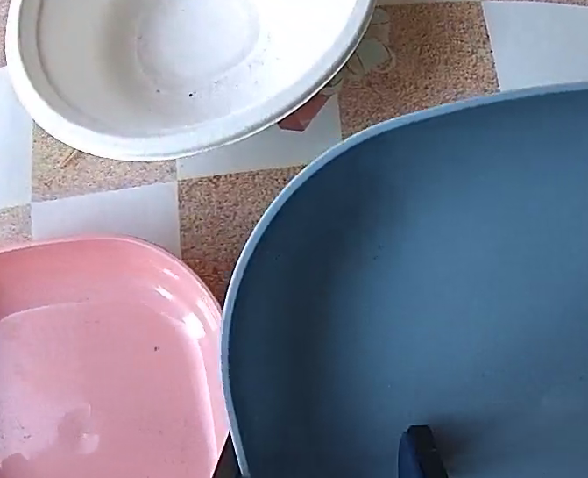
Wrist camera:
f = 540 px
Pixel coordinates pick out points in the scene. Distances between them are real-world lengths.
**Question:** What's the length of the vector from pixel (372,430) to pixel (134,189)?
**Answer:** about 14.3 cm

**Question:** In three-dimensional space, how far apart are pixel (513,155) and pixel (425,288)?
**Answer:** about 3.8 cm

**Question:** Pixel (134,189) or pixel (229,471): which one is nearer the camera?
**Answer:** pixel (229,471)

